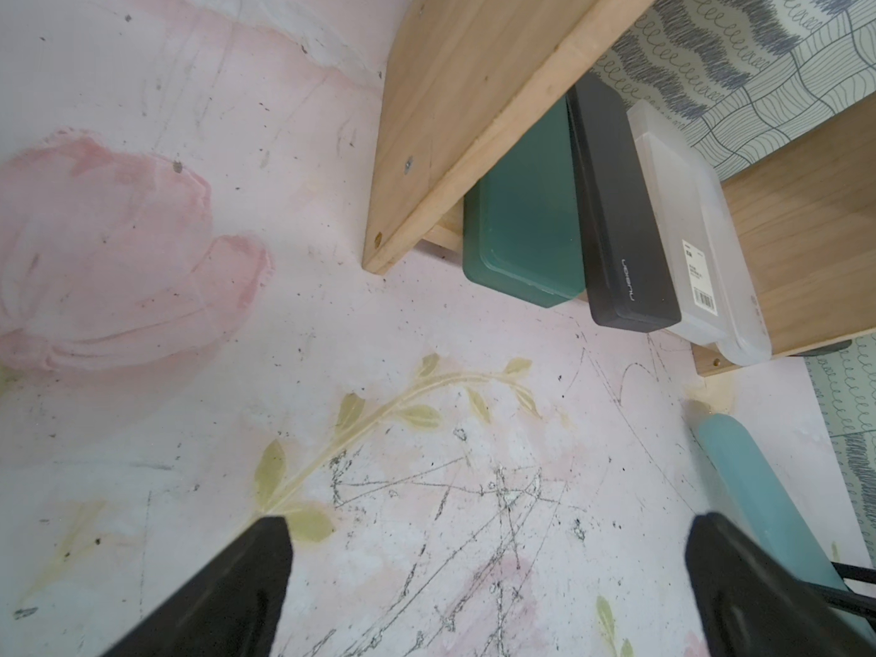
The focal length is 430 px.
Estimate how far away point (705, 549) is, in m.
0.094
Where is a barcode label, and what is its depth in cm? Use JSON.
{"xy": [696, 260], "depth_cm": 34.6}
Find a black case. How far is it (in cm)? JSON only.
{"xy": [629, 286], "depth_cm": 27.0}
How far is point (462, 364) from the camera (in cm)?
28.4
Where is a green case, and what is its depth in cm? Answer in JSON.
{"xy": [520, 205], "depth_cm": 23.1}
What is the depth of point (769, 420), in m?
0.543
